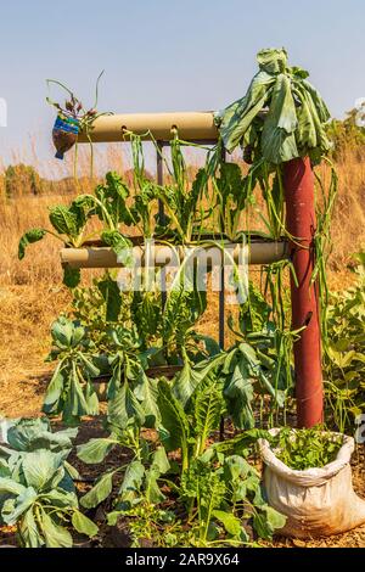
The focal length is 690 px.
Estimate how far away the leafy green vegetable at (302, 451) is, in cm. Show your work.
Opposite edges: (269, 443), (341, 447)
Physical size ≈ 24.5 cm
Size in the image = sqrt((341 - 269)^2 + (447 - 443)^2) = 72 px
Distance = focal length * physical size / size in the image = 690 * 24.5 / 72 = 234.8 cm
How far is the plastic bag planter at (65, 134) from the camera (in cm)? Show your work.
Opposite edges: (68, 116), (61, 160)
Physical size ≈ 15.9 cm
Size in the image = sqrt((68 - 61)^2 + (160 - 116)^2) = 45 px
Distance = focal length * physical size / size in the image = 690 * 15.9 / 45 = 243.8 cm
